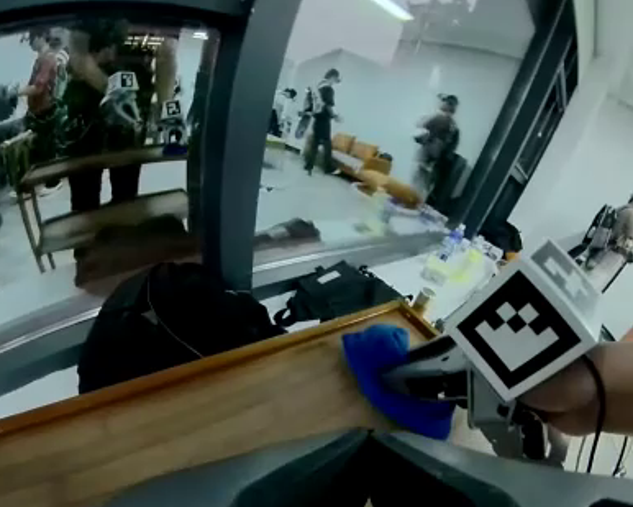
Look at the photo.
At what distance from the camera does the cloth at pixel (x=376, y=363) appear?
224 millimeters.

Is the spot at (x=591, y=324) more than 30 millimeters from where the picture was taken? Yes or no?
Yes.

Which is closer to where the photo was taken from, the spot at (x=576, y=228) or the spot at (x=556, y=389)?
The spot at (x=556, y=389).

The spot at (x=550, y=194) is how far from the camera?
1753 millimeters.

Is the camera more than 400 millimeters away from the spot at (x=204, y=207)? Yes or no?
Yes.

